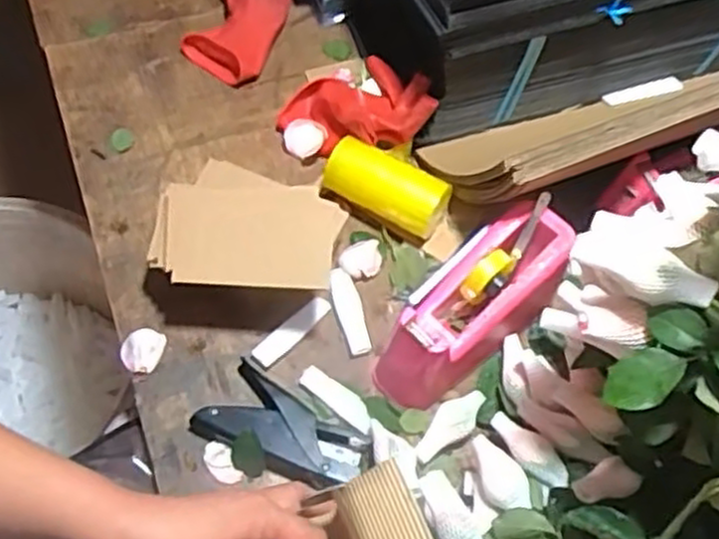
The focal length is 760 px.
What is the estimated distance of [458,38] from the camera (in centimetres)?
69.9

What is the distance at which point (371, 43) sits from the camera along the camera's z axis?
3.151 feet

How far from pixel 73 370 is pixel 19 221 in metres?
0.297

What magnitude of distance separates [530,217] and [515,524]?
0.892 ft

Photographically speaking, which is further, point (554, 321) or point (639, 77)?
point (639, 77)

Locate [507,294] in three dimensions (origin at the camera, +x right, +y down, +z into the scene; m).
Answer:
(0.130, 0.022, 0.674)

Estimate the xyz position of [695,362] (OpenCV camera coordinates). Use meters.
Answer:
(0.206, 0.057, 0.472)

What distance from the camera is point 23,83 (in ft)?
6.487

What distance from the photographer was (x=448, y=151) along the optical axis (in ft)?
2.779

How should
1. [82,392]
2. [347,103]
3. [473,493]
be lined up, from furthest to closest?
[82,392] → [347,103] → [473,493]

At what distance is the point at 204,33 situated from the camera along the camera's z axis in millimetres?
904

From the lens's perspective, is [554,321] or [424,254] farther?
[424,254]

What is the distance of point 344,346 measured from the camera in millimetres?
723

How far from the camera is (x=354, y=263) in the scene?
75.9 centimetres

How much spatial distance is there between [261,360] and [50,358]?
2.864 ft

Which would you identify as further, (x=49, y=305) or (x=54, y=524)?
(x=49, y=305)

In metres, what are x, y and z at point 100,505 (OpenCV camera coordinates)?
(-0.156, 0.142, 0.454)

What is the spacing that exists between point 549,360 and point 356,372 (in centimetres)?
18.2

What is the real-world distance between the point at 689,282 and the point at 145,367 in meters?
0.469

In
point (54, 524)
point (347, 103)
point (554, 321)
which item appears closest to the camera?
point (54, 524)

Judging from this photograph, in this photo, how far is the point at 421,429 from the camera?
0.684 m

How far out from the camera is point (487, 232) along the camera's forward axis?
2.271 feet

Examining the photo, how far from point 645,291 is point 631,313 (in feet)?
0.087
